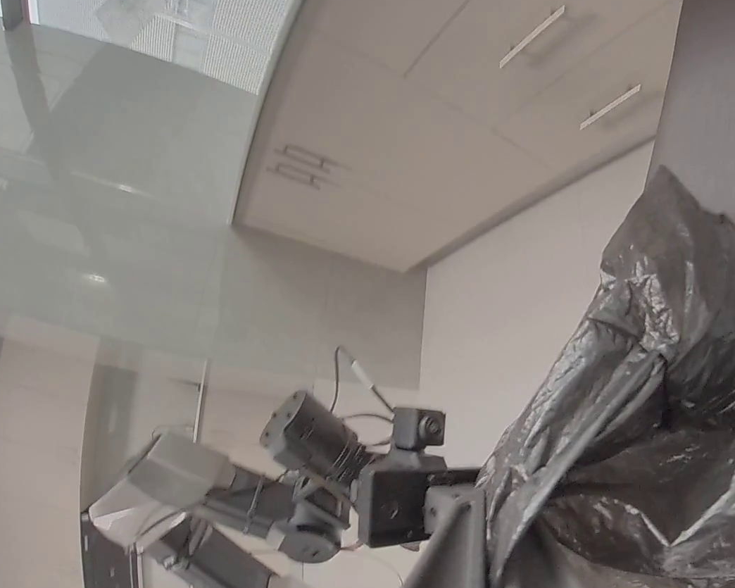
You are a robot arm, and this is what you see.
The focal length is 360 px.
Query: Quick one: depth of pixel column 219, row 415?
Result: Approximately 2.319 metres.
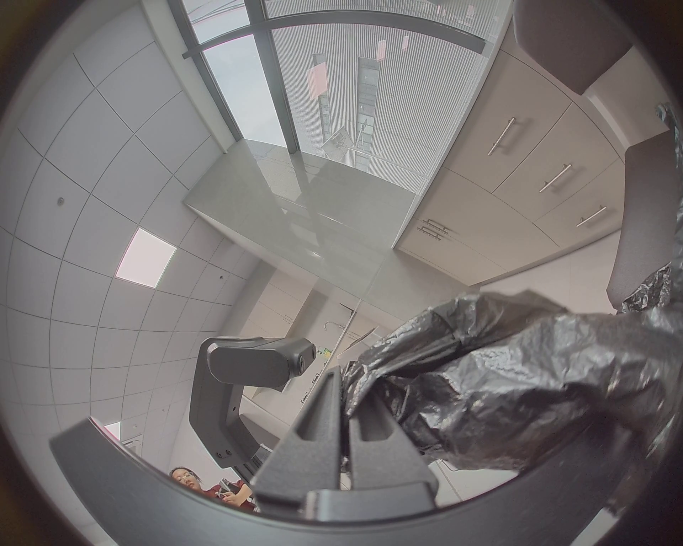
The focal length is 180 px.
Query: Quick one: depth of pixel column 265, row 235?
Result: Approximately 1.357 metres.
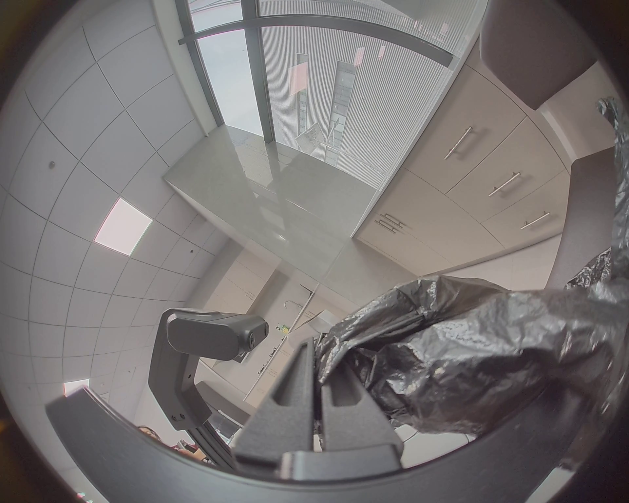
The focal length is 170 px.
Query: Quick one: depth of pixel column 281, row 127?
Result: Approximately 1.410 metres.
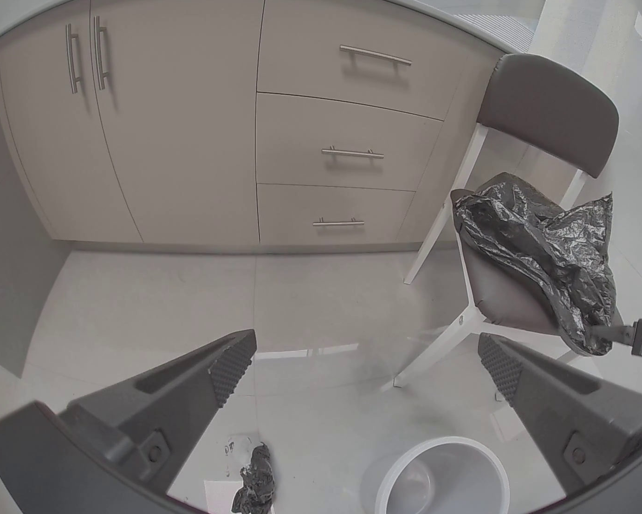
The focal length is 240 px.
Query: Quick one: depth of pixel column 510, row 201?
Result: Approximately 0.359 metres.
